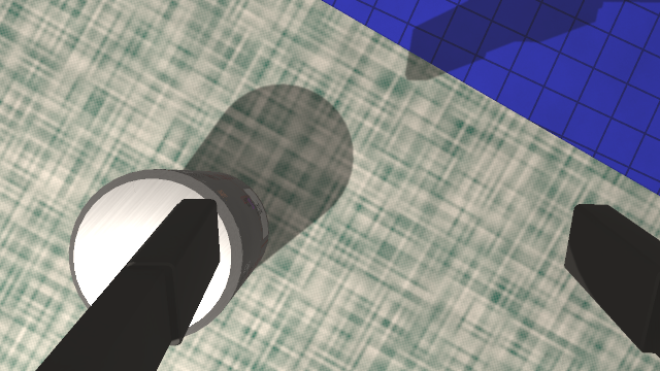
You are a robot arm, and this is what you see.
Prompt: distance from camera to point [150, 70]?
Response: 32.1 cm

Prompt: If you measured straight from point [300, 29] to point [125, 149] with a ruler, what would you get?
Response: 13.5 cm

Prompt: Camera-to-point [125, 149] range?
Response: 32.2 cm

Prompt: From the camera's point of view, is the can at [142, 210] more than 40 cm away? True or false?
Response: false

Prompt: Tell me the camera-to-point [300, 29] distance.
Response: 32.1 cm

